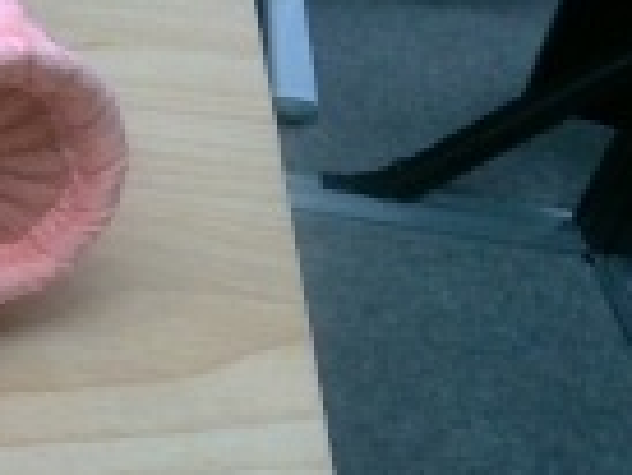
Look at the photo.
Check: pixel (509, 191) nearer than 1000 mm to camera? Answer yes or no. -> no
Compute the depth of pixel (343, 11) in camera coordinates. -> 1820 mm
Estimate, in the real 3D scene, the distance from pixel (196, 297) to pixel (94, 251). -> 22 mm
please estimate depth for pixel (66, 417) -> 157 mm
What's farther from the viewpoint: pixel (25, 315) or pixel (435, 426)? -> pixel (435, 426)
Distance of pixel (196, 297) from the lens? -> 189 mm
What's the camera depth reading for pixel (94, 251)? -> 192 mm
